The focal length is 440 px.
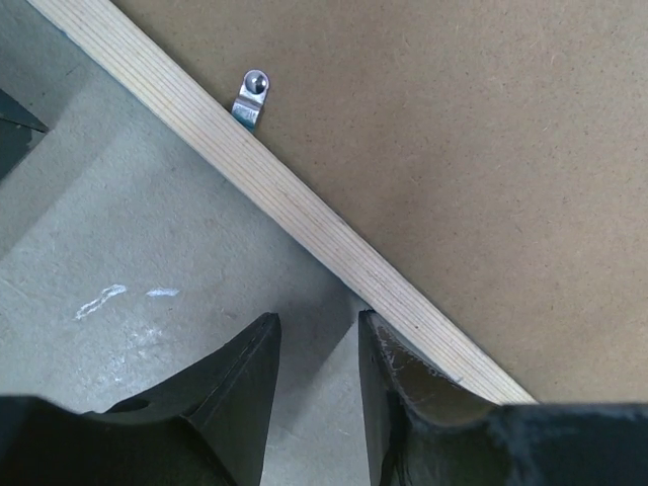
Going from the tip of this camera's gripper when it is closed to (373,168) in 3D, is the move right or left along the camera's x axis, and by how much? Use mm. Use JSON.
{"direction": "right", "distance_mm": 18}

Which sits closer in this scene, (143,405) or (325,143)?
(143,405)

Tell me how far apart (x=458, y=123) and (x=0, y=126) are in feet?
0.425

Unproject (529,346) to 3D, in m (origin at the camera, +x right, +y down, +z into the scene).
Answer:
(0.079, 0.040, 0.163)

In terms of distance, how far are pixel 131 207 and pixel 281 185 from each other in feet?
0.157

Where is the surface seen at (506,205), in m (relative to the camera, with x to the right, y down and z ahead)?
(0.066, -0.014, 0.153)

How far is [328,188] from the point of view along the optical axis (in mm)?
145

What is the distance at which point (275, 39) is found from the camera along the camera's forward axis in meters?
0.138

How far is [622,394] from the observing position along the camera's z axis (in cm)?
17.4

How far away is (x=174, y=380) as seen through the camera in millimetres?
88

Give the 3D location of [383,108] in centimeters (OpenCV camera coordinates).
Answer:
(2.0, -4.4, 14.3)

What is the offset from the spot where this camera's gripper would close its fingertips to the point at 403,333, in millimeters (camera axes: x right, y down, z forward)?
(30, 6, 5)

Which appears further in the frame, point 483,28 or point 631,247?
point 631,247

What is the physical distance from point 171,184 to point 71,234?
1.32 inches

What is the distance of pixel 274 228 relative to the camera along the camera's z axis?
0.148 metres

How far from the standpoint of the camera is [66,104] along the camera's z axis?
13.2 centimetres

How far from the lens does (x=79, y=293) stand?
0.453 ft

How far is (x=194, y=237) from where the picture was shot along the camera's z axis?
14.3cm

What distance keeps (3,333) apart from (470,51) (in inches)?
6.81

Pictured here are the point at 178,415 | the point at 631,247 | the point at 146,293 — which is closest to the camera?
the point at 178,415

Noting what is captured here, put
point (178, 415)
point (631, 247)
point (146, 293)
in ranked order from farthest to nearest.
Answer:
point (631, 247), point (146, 293), point (178, 415)

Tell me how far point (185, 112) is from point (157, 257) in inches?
1.83

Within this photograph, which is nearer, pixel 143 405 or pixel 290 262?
pixel 143 405

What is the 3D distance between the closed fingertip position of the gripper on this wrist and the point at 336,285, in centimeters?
1.5

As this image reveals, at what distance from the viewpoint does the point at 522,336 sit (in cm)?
16.3

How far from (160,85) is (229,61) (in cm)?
2.2

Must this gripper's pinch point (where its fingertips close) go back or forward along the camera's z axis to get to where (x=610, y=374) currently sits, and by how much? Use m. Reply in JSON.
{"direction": "forward", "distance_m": 0.023}
